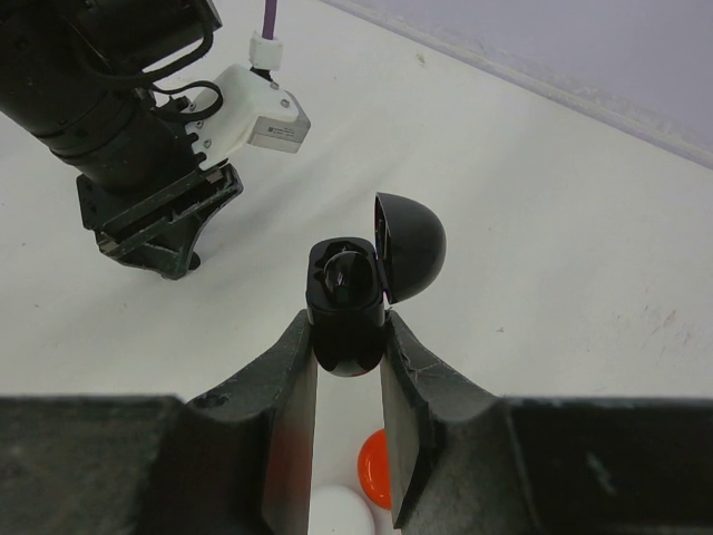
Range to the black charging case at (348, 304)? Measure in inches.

Approximately 4.4 inches

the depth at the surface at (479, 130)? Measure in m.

Approximately 0.496 meters

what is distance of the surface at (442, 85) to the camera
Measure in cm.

Approximately 54.5 centimeters

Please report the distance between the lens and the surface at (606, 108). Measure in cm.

Approximately 51.5 centimeters

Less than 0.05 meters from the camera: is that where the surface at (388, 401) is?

No

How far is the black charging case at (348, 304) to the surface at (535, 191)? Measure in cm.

Approximately 39.2 centimeters

